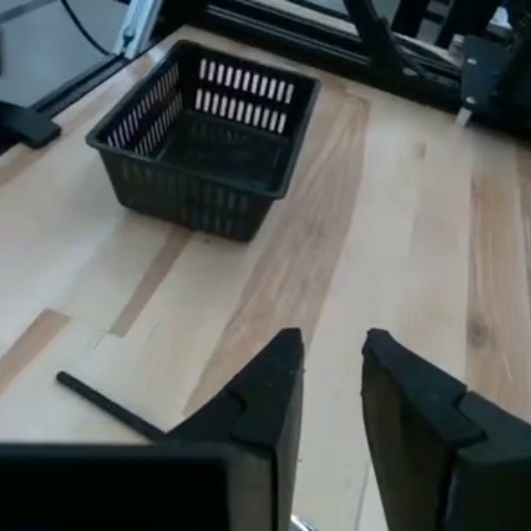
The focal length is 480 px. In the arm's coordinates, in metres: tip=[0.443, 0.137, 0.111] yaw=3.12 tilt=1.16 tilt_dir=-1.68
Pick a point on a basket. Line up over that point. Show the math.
Basket: pixel (198, 139)
Going straight down, the gripper lands at: (251, 525)
Error right in the picture ≈ -0.057 m
Error up in the picture ≈ 0.267 m
Picture right, in the arm's axes = (cos(yaw), sin(yaw)) = (cos(3.12), sin(3.12)) = (-1.000, 0.022)
Picture up, in the arm's axes = (-sin(yaw), cos(yaw)) = (-0.022, -1.000)
Move = error right × picture right + error up × picture up = -0.057 × (-1.000, 0.022) + 0.267 × (-0.022, -1.000) = (0.051, -0.268) m
Goal = tip + move = (0.443, 0.137) + (0.051, -0.268) = (0.494, -0.131) m
Length of the move = √(0.051² + (-0.268)²) = 0.273 m
Lined up before moving (within 0.02 m)? 0.273 ≥ 0.02, so no
